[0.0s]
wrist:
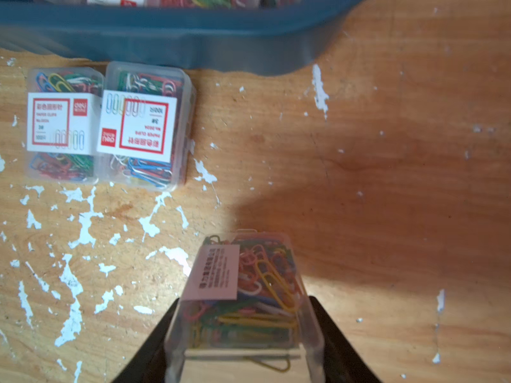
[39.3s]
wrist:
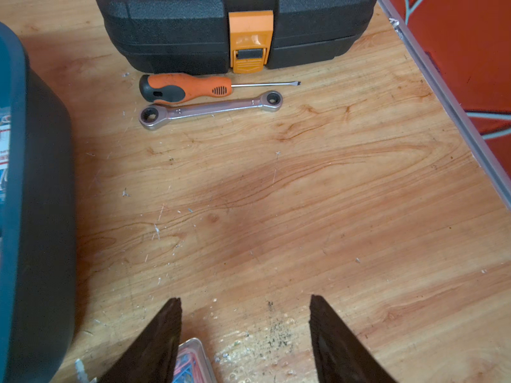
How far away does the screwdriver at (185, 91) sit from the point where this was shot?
7.7 inches
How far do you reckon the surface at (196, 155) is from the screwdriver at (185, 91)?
2.2 inches
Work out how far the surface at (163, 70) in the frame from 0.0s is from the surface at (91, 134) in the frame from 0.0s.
2.3 inches
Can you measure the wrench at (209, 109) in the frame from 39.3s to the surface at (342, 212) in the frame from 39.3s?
6.1 inches
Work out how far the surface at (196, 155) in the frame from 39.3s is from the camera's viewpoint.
7.8 inches
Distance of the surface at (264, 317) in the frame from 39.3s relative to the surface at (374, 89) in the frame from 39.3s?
9.4 inches
